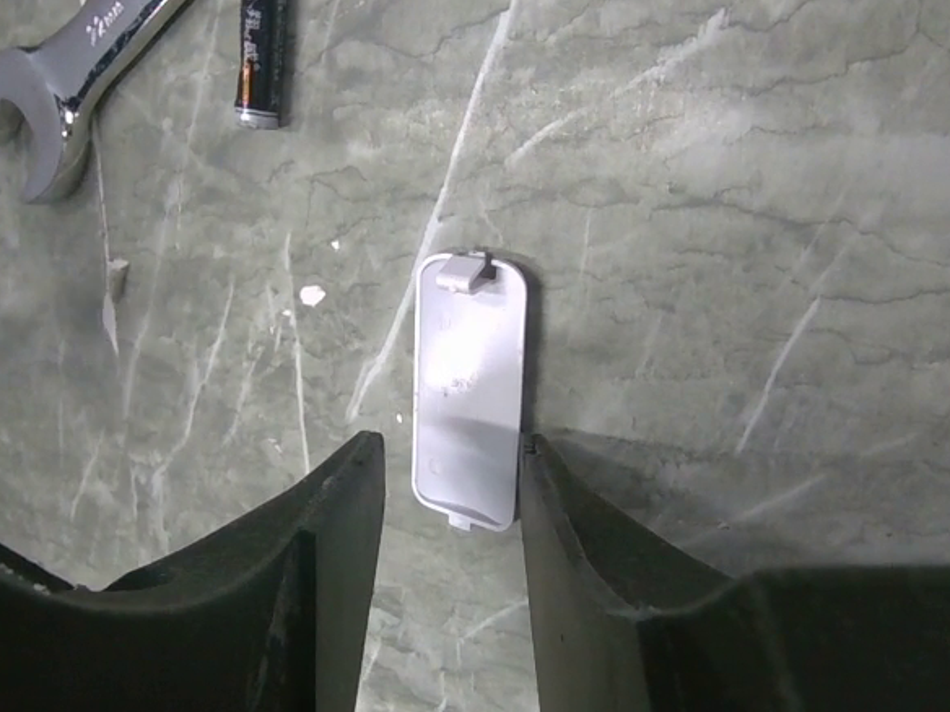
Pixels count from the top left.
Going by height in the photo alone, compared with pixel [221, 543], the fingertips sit higher.
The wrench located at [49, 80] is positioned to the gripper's left.
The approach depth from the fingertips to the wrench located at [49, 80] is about 4.2 inches.
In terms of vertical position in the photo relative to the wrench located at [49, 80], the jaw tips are further down.
